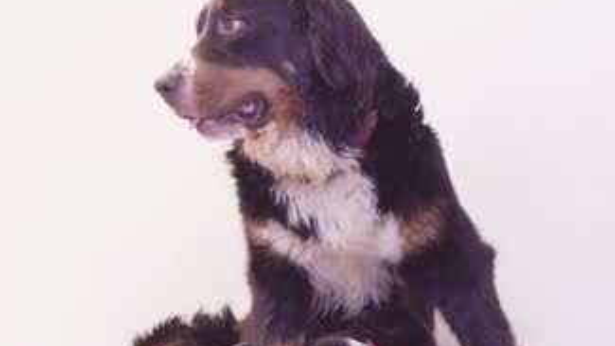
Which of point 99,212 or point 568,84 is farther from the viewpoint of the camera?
point 99,212

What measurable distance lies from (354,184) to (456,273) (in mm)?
283

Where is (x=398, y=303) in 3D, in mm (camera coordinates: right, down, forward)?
(195, 281, 2590)

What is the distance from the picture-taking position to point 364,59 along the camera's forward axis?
8.28 feet

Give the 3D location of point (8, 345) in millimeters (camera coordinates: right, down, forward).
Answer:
(-1007, 580, 4034)

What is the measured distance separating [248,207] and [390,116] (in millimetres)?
370

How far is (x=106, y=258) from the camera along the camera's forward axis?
382 cm

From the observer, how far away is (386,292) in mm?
2602

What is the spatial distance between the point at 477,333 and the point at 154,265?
1428mm

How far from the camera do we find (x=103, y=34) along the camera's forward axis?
394 centimetres

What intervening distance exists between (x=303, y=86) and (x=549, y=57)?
0.73 m

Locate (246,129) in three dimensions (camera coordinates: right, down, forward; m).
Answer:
(-0.13, -0.09, 2.57)

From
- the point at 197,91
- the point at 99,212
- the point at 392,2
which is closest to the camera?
the point at 197,91

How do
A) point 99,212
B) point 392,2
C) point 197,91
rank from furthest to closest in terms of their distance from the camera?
point 99,212 > point 392,2 > point 197,91

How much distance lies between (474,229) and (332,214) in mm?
315

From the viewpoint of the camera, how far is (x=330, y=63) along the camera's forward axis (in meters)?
2.50

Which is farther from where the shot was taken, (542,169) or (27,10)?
(27,10)

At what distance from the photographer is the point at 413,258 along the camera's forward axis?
8.29 feet

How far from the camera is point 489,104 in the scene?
304 cm

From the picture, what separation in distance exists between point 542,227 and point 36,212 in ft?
6.06

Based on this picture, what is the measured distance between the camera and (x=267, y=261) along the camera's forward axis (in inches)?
102

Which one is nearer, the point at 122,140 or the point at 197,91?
the point at 197,91

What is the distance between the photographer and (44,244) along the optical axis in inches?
157
